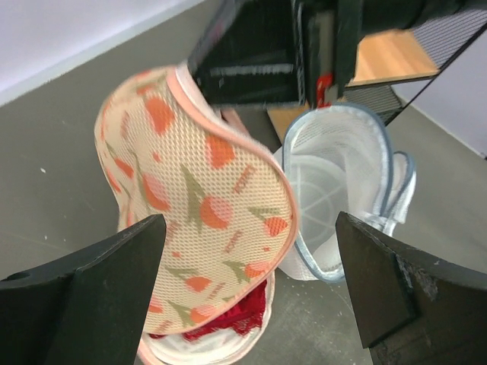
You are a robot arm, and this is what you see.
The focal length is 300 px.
side offset from the jaws to the fabric at (175, 161) (centimeters) = left by 4.5
gripper advance to level with the fabric at (175, 161) (centimeters) = 4.4
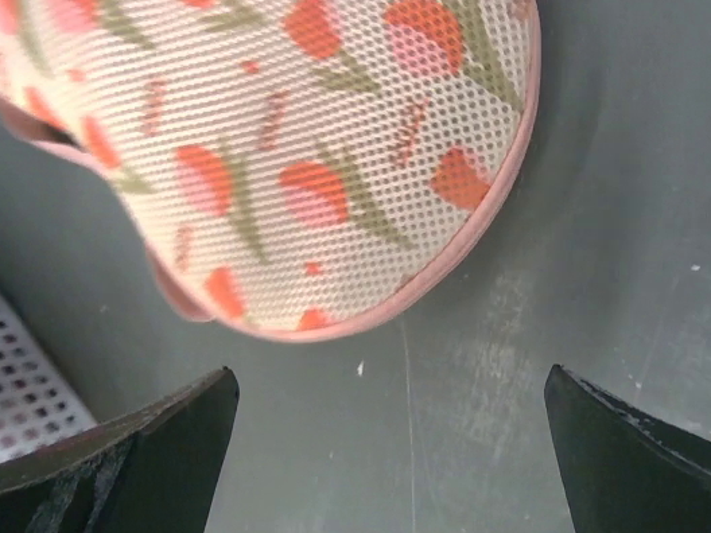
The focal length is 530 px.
side offset from the jaws to the fabric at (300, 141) (centimeters) = left by 3.3
gripper advance to level with the fabric (centimeters) = 8.7
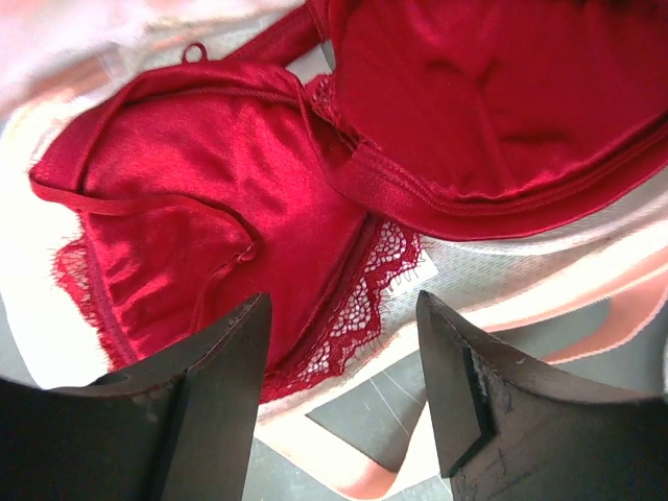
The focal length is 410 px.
side offset from the jaws to the bag at (523, 281) (centimeters) = right by 7.1
gripper advance to level with the red bra (centimeters) = 5.1
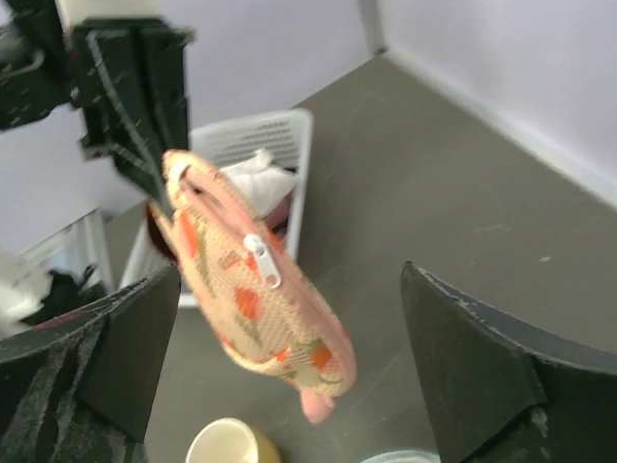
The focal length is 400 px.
side offset from the jaws to the bag at (271, 319) (centimeters) = left by 1.1
gripper advance to level with the bag at (271, 319) (centimeters) = 1.3
